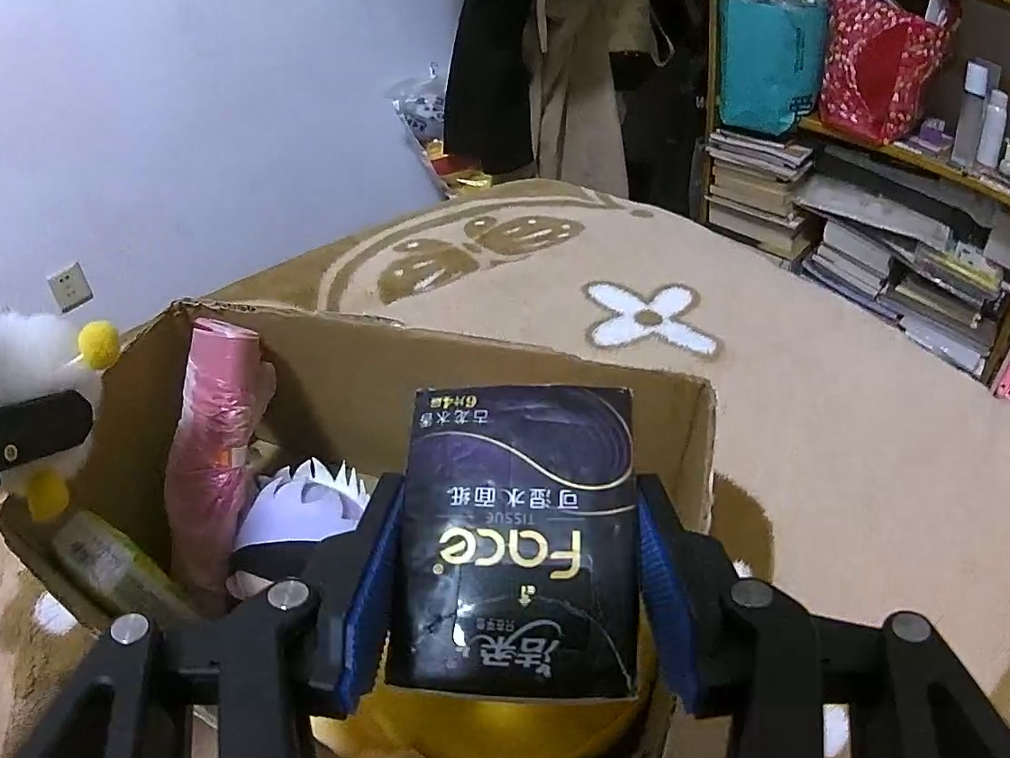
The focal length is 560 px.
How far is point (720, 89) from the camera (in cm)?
90.6
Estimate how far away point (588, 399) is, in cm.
11.2
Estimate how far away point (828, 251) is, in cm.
92.8
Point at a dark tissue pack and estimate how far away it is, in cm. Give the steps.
Pixel: (519, 502)
Endpoints: (401, 539), (636, 544)
Apparent size = sqrt((636 - 401)^2 + (544 - 539)^2) = 235 px
Physical size ≈ 4.3 cm
Depth = focal length * physical size / apparent size = 560 * 4.3 / 235 = 10.2 cm
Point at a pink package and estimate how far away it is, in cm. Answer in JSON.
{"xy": [229, 388], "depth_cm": 20.7}
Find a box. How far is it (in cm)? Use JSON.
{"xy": [349, 376], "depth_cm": 22.7}
